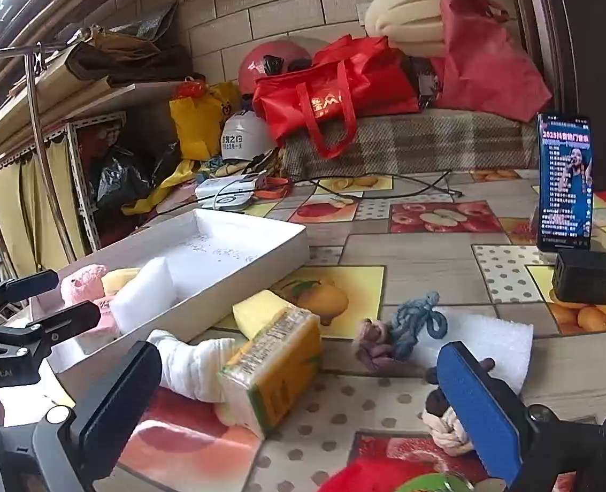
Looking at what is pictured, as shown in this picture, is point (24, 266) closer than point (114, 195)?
No

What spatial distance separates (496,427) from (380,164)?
76.9 cm

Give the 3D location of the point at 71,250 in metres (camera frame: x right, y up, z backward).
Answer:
(-0.738, -0.014, -0.868)

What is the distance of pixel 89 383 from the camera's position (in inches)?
7.96

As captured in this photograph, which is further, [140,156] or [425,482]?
[140,156]

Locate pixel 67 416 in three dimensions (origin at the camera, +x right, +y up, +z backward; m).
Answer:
(-0.060, -0.044, -0.060)

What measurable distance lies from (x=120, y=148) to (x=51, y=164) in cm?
30.3

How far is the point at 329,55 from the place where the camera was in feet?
2.472

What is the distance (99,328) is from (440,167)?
2.462 feet

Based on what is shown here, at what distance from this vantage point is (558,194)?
286mm

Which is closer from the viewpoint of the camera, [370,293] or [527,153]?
[370,293]

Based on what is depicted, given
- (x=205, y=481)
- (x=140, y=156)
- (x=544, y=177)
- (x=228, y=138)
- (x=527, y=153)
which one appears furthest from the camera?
(x=140, y=156)

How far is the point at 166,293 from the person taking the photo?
0.316 m

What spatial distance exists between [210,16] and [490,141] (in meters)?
1.103

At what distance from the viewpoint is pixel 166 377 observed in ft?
0.668

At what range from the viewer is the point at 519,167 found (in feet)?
2.039

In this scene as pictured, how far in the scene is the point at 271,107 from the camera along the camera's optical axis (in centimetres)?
80.0

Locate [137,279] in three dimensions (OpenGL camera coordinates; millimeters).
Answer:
(-156, -31, -282)

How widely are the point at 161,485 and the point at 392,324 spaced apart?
189 mm

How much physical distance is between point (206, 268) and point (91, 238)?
0.916 m

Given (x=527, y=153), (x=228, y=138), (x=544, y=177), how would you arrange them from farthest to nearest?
(x=228, y=138) → (x=527, y=153) → (x=544, y=177)

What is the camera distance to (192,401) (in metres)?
0.213

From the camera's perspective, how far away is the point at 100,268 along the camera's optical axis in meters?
0.356
